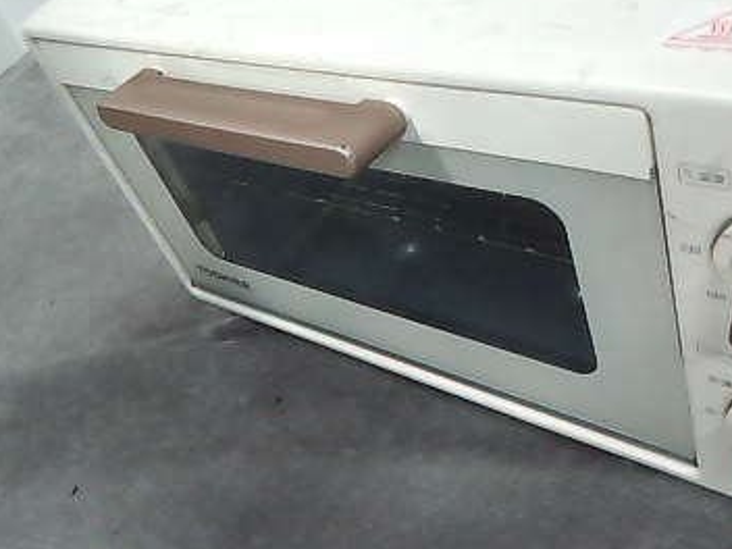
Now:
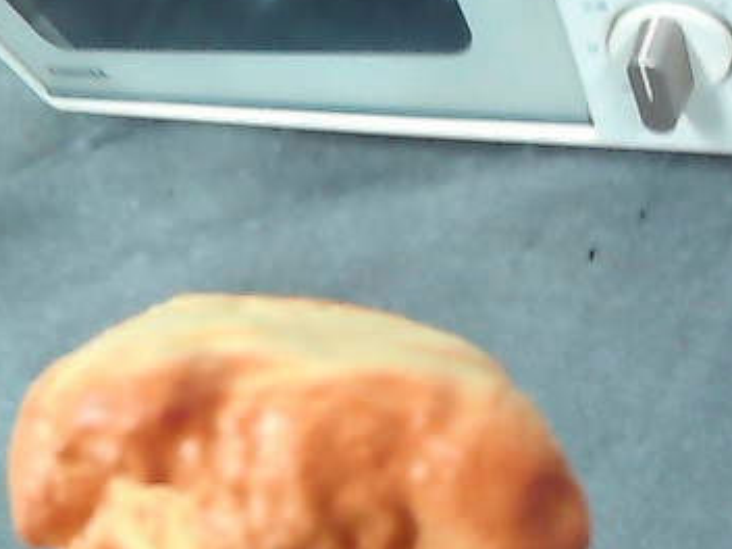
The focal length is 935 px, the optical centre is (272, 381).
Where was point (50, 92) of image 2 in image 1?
[193, 282]
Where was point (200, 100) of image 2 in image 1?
[328, 329]
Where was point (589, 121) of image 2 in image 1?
[694, 462]
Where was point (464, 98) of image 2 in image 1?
[578, 406]
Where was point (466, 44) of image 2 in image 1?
[591, 369]
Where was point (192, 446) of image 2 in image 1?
moved
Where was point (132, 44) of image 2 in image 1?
[280, 269]
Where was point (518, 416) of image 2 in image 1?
moved
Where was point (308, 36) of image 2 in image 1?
[445, 314]
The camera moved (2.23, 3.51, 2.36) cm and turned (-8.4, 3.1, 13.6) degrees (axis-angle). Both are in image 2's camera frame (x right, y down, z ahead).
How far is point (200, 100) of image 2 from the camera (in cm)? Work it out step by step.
Same point in image 1: (328, 329)
Lens distortion: small
Corrected for the turn = (328, 329) rotated by (8.4, -3.1, -13.6) degrees = (248, 185)
Disparity in y = 185 − 100 = 85 px
Pixels from centre = 185 − 381 = -196 px
Depth = (focal length × move down − pixels from centre × move ahead) / disparity = (935 × 3.51 − (-196) × 2.36) / 85 = (3281.85 − (-462.56)) / 85 = 3744.41 / 85 = 44.1 cm
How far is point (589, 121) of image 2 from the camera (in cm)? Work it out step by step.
Same point in image 1: (694, 462)
Lens distortion: small
Corrected for the turn = (694, 462) rotated by (8.4, -3.1, -13.6) degrees = (628, 232)
Disparity in y = 232 − 121 = 111 px
Pixels from centre = 232 − 381 = -149 px
Depth = (focal length × move down − pixels from centre × move ahead) / disparity = (935 × 3.51 − (-149) × 2.36) / 111 = (3281.85 − (-351.64)) / 111 = 3633.49 / 111 = 32.7 cm
